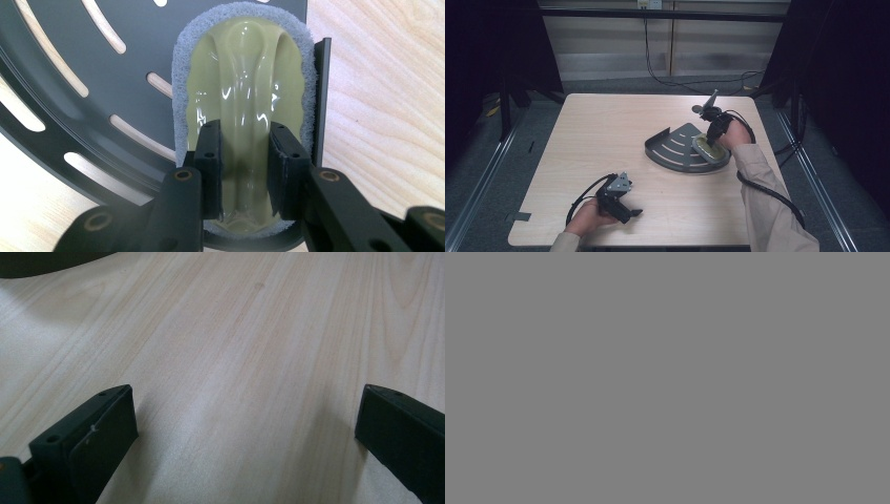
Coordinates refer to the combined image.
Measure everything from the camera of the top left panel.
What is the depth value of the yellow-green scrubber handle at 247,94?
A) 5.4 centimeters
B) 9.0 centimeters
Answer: B
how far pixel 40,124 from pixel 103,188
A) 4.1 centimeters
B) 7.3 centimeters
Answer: B
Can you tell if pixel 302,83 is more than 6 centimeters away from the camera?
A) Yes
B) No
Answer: A
